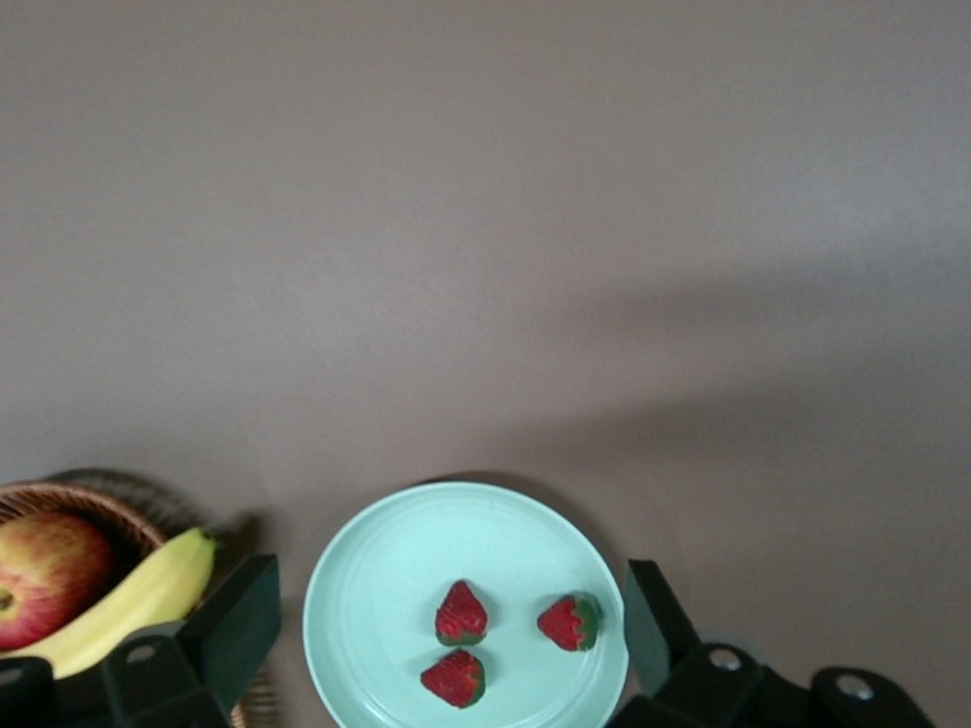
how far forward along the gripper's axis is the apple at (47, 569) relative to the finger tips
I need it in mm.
approx. 155 millimetres
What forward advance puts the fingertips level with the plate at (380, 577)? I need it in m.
approx. 0.204 metres
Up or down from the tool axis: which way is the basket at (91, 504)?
down
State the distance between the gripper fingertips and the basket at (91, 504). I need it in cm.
approx. 30.6 centimetres
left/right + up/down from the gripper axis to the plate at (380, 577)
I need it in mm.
left: 60 millimetres / down: 88 millimetres
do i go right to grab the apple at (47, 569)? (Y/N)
N
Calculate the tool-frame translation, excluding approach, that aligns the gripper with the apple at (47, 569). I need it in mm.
left: 236 millimetres / down: 62 millimetres
